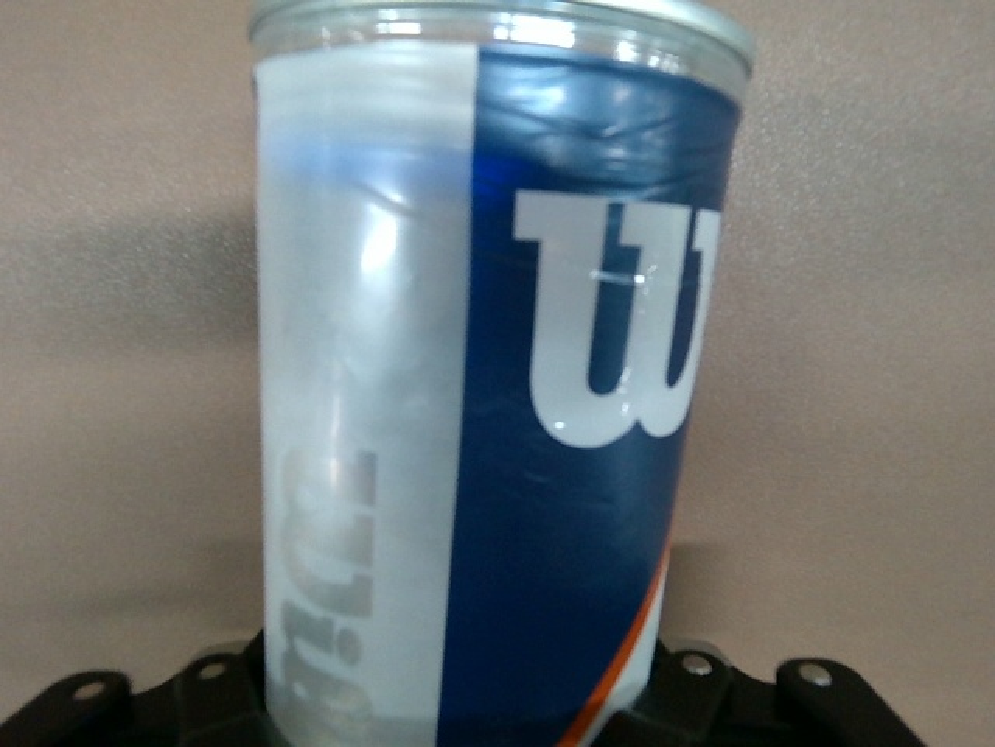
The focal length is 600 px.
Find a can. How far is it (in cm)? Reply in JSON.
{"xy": [499, 389], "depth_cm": 7.8}
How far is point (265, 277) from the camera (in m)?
0.087
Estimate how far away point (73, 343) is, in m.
0.150
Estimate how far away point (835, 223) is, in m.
0.132
